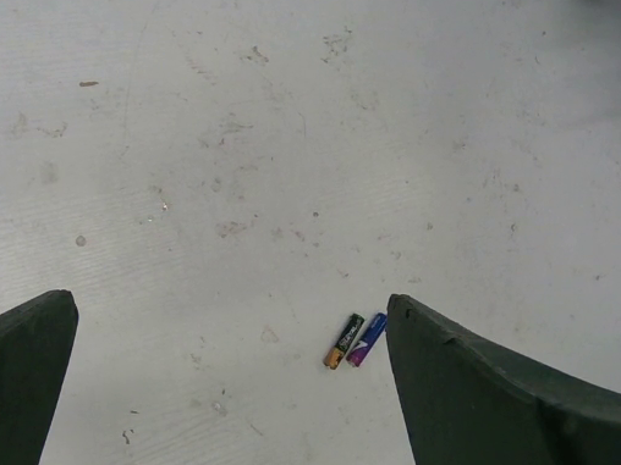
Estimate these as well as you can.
Depth to the spot at pixel x=360, y=104, please. A rough figure will do. Answer in a sentence. The range from the camera to the spot at pixel x=360, y=104 is 42 centimeters.
What's the z-distance of the spot at pixel x=328, y=236 from the camera? A rough figure will do. Answer in a sentence. Relative to the camera, the spot at pixel x=328, y=236 sits at a depth of 40 centimeters.
The spot at pixel x=205, y=110 — depth? A rough figure will do. Answer in a sentence. The distance from the camera to the spot at pixel x=205, y=110 comes out to 38 centimeters.
Seen from the camera, which is farther off, the spot at pixel x=137, y=132 or the spot at pixel x=49, y=298? Answer in a sentence. From the camera's viewpoint, the farther of the spot at pixel x=137, y=132 and the spot at pixel x=49, y=298 is the spot at pixel x=137, y=132.
